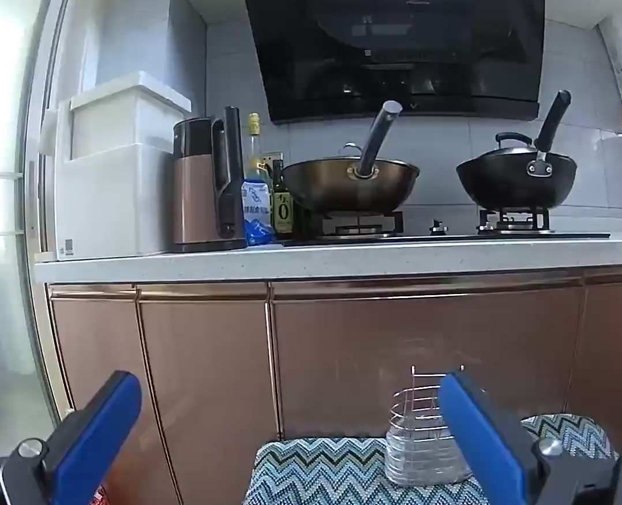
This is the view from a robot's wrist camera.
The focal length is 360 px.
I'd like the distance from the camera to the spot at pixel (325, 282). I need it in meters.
about 0.560 m

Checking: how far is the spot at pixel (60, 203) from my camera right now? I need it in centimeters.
about 62.0 cm

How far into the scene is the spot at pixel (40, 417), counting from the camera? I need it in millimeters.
about 770 mm

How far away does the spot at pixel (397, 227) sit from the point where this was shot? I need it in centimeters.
about 85.4 cm

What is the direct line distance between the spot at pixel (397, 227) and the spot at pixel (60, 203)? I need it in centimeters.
about 78.7 cm

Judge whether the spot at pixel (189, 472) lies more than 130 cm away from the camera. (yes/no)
no

